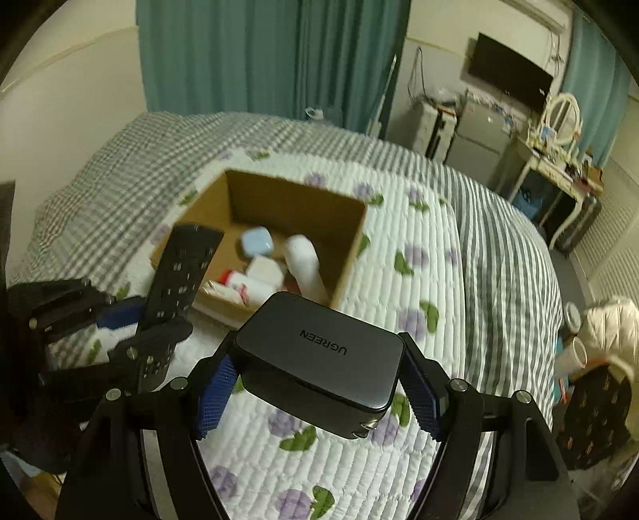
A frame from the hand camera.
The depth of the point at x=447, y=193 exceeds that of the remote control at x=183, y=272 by 0.378 metres.
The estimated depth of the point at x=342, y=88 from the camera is 1.825 metres.
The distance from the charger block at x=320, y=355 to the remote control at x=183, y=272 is 0.094 metres.
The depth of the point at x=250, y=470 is 0.207 metres.
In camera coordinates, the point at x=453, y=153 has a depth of 1.544 metres.
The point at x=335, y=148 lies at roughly 0.560 metres from the camera.
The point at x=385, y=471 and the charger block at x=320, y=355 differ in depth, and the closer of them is the charger block at x=320, y=355.
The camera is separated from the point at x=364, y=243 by 0.407 metres.
